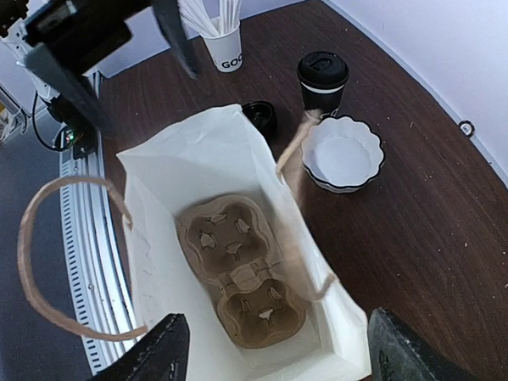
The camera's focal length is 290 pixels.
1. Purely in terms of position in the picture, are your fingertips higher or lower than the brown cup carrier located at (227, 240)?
Lower.
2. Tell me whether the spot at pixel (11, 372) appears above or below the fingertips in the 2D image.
Below.
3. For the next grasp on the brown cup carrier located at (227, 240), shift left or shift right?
Left.
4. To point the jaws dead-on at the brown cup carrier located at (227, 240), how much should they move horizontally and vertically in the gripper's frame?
6.3 cm to the left, then 13.8 cm down.
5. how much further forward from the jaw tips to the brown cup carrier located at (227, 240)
24.0 cm.
